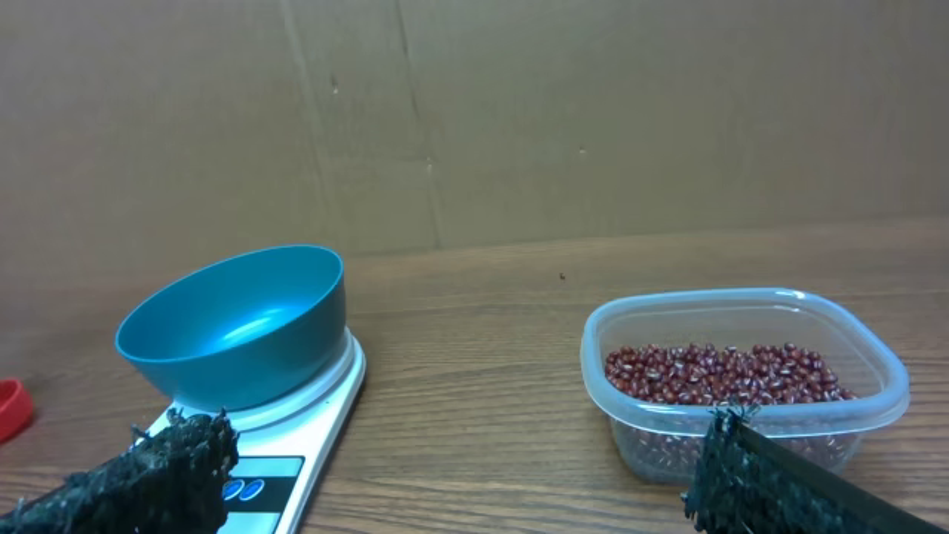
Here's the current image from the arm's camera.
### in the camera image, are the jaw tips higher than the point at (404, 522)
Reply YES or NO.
YES

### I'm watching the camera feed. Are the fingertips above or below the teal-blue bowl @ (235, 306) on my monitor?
below

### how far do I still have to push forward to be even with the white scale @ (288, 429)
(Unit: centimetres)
18.9 centimetres

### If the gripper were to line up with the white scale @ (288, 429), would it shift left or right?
left

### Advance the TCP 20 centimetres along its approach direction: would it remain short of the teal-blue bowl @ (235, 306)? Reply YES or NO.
YES

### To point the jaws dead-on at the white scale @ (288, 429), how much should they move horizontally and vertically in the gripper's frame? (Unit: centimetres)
left 13.1 centimetres, down 17.7 centimetres

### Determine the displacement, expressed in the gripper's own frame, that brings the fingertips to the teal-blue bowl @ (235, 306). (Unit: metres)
left 0.215 metres, down 0.143 metres, forward 0.305 metres

